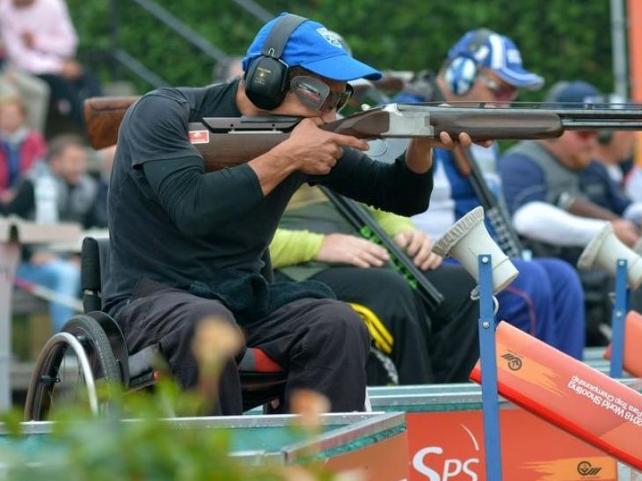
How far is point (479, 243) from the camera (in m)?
9.63
